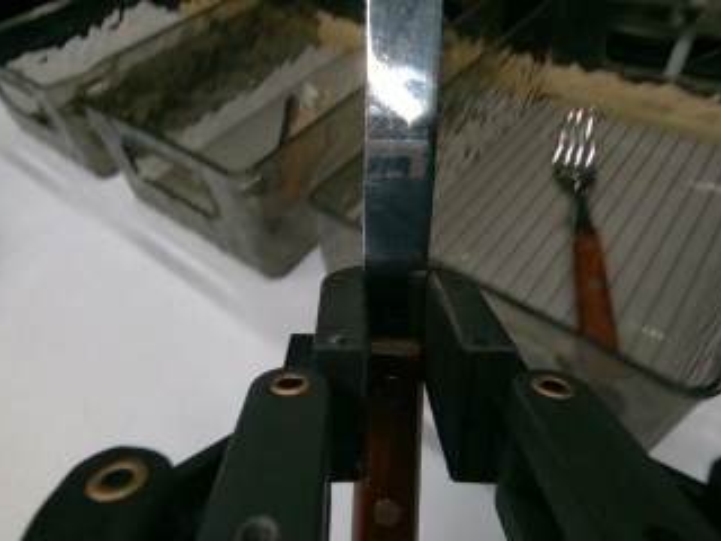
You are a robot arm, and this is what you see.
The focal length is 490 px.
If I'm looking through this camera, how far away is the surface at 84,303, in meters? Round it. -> 0.28 meters
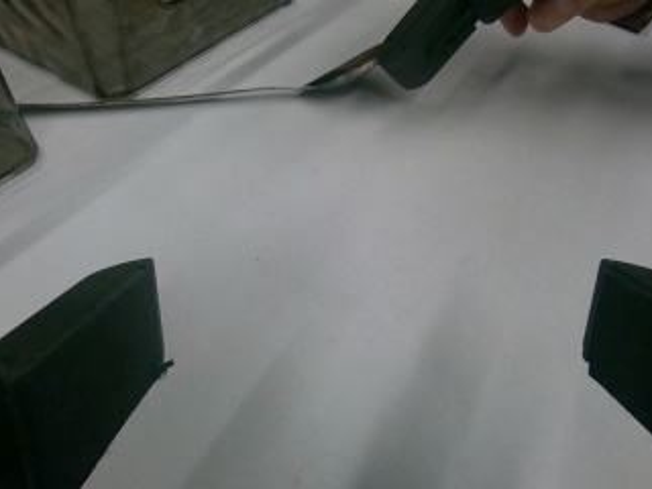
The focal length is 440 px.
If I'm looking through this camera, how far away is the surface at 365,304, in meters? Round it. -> 0.15 meters
